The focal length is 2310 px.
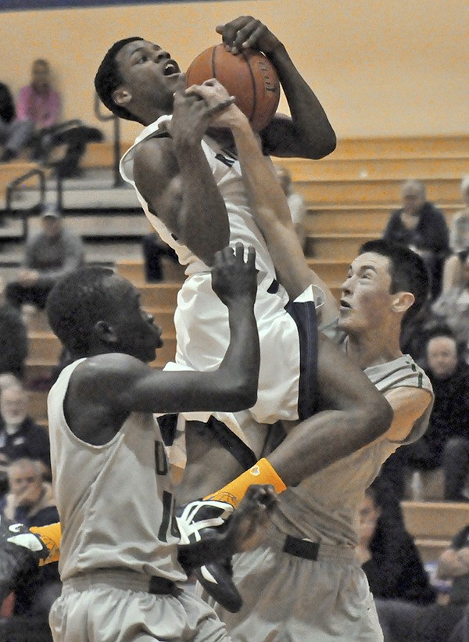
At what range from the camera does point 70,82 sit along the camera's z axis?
66.4ft

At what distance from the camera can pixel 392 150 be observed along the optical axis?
1828 centimetres

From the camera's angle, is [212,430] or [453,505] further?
[453,505]

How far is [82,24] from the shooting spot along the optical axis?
66.2ft

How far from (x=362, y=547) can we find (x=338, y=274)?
5.79 m

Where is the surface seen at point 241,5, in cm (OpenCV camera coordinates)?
(6, -258, 1891)

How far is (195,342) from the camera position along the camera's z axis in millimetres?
6266

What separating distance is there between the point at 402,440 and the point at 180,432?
65 cm

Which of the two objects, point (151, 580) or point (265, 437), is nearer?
point (151, 580)

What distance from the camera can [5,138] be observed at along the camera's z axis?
19998 mm

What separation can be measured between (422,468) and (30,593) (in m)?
2.51

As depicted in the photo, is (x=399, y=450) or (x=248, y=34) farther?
(x=399, y=450)

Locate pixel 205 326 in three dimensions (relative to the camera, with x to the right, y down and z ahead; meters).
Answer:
(-0.08, 0.01, 6.22)

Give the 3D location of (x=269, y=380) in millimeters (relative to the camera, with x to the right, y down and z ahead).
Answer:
(92, 157, 6111)

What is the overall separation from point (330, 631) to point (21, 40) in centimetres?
1459

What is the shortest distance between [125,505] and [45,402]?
378 inches

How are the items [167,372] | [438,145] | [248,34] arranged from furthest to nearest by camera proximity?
[438,145] → [248,34] → [167,372]

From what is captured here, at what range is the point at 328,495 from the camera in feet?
21.7

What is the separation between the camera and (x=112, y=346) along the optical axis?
5381 mm

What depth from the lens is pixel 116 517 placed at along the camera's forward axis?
5.18 meters

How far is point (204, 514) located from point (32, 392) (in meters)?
9.35

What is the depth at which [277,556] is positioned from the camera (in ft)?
21.7

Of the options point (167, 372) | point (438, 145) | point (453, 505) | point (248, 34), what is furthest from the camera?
point (438, 145)
